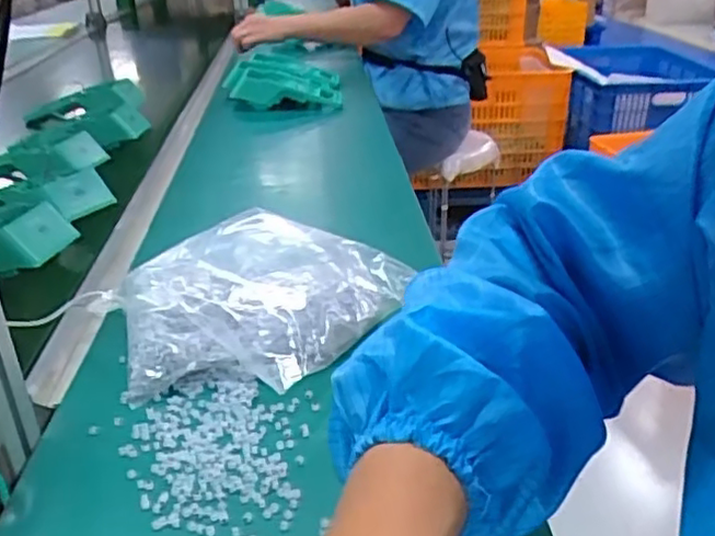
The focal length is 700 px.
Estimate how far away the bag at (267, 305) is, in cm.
56.2
